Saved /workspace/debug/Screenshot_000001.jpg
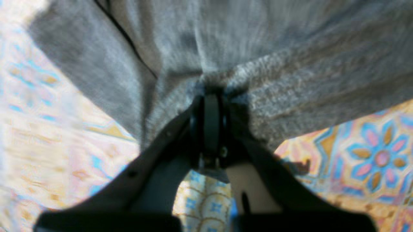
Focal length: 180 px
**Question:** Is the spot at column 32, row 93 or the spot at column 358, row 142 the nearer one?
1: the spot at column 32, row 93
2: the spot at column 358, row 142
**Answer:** 2

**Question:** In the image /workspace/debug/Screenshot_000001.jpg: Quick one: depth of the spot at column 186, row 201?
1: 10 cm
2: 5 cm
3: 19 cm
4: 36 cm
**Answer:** 3

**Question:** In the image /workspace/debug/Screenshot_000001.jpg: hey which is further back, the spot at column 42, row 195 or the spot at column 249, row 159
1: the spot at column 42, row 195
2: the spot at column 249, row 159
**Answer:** 1

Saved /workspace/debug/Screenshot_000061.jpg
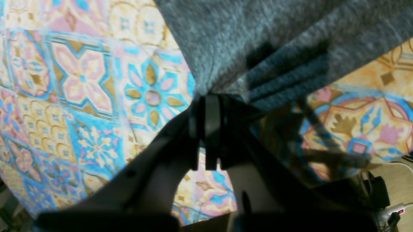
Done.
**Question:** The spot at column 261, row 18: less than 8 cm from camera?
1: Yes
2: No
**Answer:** 2

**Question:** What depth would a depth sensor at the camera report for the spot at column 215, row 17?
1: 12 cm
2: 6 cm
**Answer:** 1

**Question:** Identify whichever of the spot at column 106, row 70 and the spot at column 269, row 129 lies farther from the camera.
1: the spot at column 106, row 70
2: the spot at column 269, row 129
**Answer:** 1

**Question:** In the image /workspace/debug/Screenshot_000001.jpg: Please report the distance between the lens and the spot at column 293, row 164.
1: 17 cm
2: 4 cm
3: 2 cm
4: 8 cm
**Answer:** 1

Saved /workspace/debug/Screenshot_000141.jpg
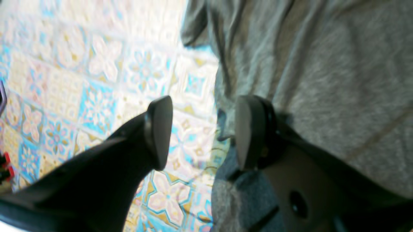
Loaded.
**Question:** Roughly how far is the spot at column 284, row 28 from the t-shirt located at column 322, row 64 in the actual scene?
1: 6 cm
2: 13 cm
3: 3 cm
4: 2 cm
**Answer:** 1

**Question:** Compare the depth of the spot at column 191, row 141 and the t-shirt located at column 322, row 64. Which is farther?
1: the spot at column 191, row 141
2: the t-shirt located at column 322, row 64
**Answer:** 1

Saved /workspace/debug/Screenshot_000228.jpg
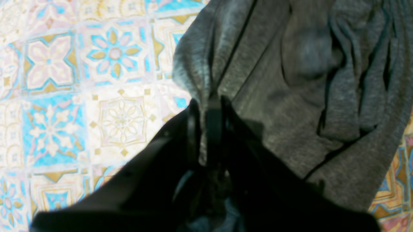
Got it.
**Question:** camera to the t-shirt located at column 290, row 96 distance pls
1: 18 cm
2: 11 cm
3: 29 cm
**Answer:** 1

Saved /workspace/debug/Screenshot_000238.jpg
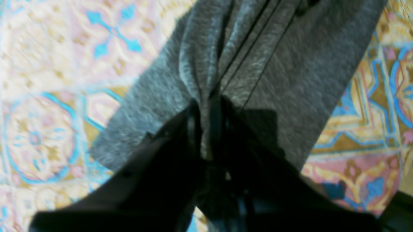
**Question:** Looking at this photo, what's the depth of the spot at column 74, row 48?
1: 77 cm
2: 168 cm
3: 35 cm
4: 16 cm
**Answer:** 4

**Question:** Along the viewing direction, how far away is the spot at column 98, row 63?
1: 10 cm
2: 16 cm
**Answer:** 2

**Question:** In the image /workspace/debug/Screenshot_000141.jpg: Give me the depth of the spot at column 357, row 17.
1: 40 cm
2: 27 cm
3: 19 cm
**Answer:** 3

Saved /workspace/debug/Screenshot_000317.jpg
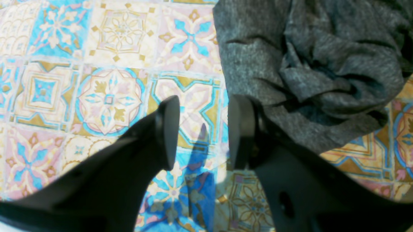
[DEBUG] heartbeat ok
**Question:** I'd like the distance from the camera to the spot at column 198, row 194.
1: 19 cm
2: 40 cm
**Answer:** 1

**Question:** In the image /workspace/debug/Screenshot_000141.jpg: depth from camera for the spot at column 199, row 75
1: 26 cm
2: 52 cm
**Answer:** 1

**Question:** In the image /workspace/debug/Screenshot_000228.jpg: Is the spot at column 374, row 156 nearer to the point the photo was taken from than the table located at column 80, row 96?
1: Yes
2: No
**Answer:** 1

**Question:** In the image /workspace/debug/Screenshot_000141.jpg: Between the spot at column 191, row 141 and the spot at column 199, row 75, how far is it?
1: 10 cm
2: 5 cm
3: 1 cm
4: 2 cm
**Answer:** 1

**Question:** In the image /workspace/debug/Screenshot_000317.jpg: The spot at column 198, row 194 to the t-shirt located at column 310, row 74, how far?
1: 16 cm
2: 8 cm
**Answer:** 1

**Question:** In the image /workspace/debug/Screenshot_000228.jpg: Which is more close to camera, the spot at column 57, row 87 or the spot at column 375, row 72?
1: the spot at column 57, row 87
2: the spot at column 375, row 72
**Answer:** 2

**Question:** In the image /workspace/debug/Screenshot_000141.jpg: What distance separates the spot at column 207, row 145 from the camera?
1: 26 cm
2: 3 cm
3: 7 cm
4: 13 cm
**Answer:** 1

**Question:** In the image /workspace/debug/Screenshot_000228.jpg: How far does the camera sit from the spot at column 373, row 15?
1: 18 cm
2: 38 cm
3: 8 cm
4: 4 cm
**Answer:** 1

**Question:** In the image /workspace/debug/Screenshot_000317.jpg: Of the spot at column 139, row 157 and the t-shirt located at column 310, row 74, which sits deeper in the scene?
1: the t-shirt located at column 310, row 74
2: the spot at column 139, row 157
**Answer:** 1

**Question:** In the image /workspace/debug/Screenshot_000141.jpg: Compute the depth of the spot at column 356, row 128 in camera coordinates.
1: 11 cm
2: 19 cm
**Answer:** 2

